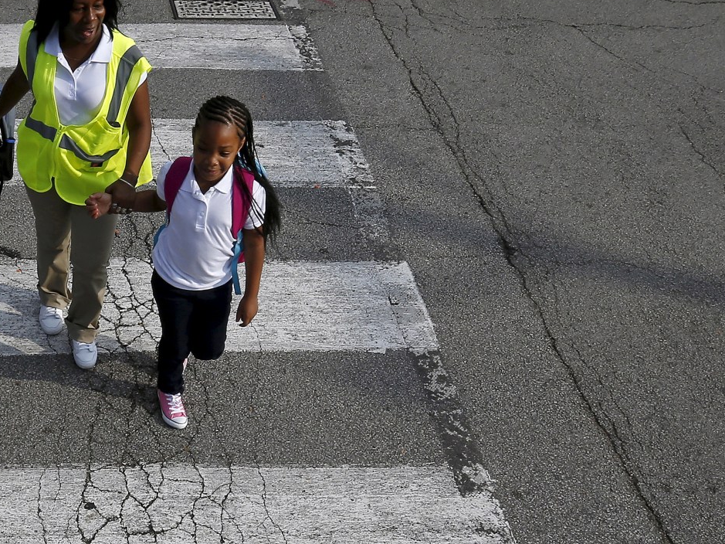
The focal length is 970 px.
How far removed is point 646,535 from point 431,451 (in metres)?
1.01

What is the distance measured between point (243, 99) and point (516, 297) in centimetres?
280

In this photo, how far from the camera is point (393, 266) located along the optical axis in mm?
5835

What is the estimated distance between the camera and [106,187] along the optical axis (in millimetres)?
4363

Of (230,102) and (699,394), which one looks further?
(699,394)

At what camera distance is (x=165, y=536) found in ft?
13.1

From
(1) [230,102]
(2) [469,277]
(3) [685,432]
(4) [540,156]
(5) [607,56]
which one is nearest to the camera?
(1) [230,102]

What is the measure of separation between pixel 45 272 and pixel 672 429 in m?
3.24

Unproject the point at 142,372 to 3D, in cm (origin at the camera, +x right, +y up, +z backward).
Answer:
(-112, -51, -485)

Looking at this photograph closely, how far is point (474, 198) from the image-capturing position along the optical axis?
6.54m

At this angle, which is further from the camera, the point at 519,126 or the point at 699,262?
the point at 519,126

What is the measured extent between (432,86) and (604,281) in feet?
8.44

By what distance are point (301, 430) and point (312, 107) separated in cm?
337

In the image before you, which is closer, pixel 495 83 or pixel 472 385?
pixel 472 385

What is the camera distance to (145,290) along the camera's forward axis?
17.7 feet

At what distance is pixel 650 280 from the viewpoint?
598 cm

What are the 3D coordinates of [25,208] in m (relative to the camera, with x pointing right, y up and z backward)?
(-2.10, 0.40, -5.92)

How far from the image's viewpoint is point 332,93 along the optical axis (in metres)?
7.54

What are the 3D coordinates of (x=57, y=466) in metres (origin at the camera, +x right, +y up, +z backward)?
(-1.37, -0.87, -4.25)

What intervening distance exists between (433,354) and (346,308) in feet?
1.89

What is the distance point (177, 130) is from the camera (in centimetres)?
679

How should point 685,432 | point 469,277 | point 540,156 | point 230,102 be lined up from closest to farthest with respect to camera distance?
point 230,102
point 685,432
point 469,277
point 540,156

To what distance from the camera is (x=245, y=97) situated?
289 inches
